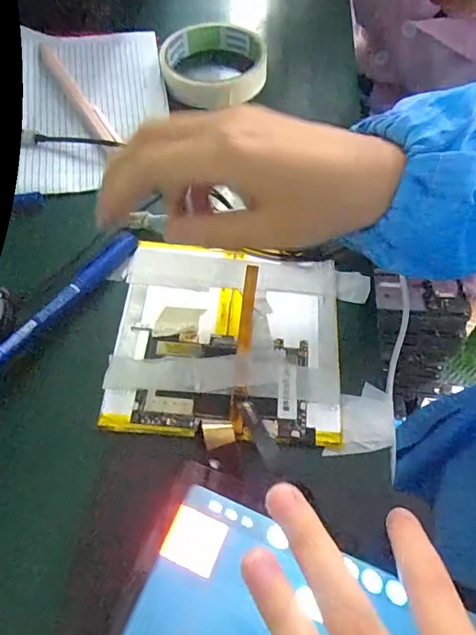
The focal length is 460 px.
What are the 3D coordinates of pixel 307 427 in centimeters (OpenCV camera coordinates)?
(3.7, 5.8, 24.2)

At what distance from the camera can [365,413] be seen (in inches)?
9.84

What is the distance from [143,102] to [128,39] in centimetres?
7.7

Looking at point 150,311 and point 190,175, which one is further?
point 150,311

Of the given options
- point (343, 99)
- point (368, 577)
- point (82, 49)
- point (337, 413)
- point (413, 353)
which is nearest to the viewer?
point (368, 577)

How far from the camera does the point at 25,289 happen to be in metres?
0.287

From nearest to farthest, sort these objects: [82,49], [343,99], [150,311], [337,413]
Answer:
[337,413], [150,311], [82,49], [343,99]

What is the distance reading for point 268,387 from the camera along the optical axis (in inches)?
9.89

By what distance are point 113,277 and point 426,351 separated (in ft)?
1.916

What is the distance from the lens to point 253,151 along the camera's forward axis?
7.40 inches

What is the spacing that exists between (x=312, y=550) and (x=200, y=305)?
16.0 cm

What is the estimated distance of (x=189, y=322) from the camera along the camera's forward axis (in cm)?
27.4

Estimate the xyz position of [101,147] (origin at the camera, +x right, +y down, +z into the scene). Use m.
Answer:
(-0.102, -0.128, 0.344)

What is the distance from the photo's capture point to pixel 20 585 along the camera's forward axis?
0.215 m

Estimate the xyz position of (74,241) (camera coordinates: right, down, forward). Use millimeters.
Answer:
(-112, -52, 313)

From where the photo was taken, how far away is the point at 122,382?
10.00 inches

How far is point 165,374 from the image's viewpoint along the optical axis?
0.255 metres

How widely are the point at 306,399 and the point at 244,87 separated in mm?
265

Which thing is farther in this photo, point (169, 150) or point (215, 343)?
point (215, 343)

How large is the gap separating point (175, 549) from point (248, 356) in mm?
107

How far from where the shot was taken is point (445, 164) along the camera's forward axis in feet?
0.640

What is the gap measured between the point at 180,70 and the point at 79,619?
1.359 feet

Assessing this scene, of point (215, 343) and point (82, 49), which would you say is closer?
point (215, 343)
